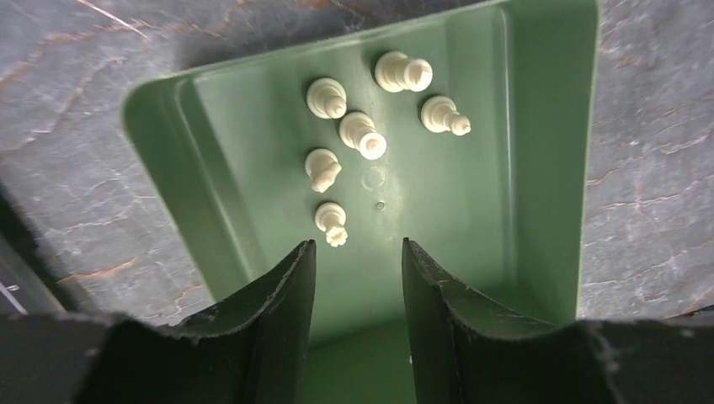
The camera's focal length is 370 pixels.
In the pointing direction, the distance still to close between the jaws and the small pawn seen at [442, 119] is 0.07 m.
The TCP must translate sideways to align with the green tray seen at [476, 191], by 0.08 m to the right.
Counting only the direction the gripper points, the green tray is ahead of the jaw tips by 0.07 m.
Lining my fingers up with the small pawn seen at [442, 119] takes a sideways move of 0.04 m to the right.
